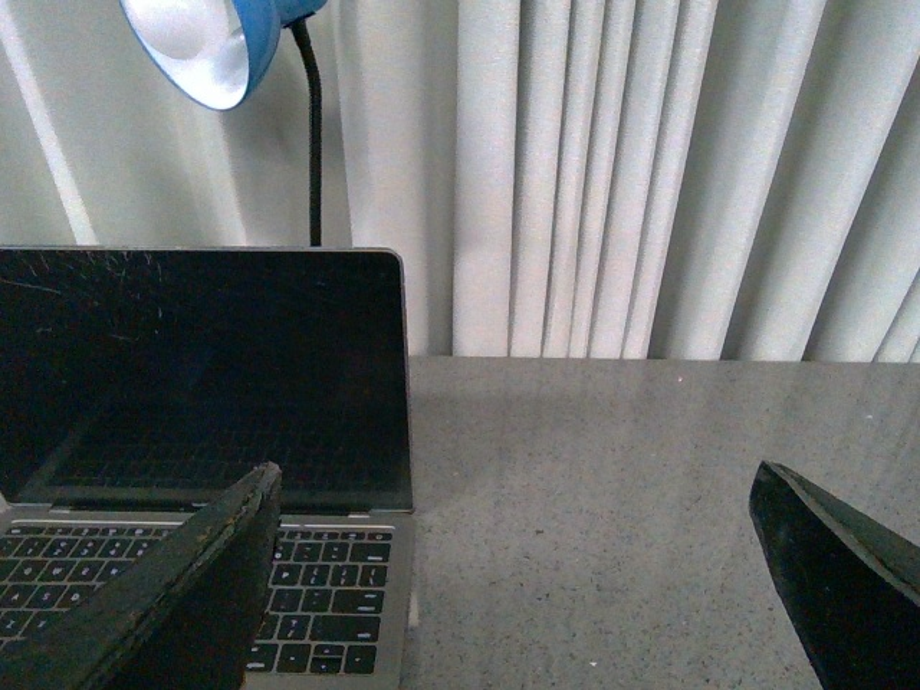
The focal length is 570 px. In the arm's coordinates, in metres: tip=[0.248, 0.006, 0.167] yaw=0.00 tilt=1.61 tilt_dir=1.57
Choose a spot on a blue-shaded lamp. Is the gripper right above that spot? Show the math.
Blue-shaded lamp: at (217, 45)
Going straight down, the gripper lands: below the image
Error right in the image ~ -0.156 m
Error up in the image ~ 0.320 m
Image right, in the arm's axes = (cos(yaw), sin(yaw)) = (cos(0.00), sin(0.00)) = (1.000, 0.000)
Image up, in the arm's axes = (-sin(yaw), cos(yaw)) = (0.000, 1.000)
Move = error right * image right + error up * image up = -0.156 * (1.000, 0.000) + 0.320 * (0.000, 1.000) = (-0.156, 0.320) m
Target = tip + move = (0.248, 0.006) + (-0.156, 0.320) = (0.092, 0.326) m
Distance to move = sqrt((-0.156)**2 + 0.320**2) = 0.356 m
Lined up (within 0.02 m)? 0.356 >= 0.02, so no
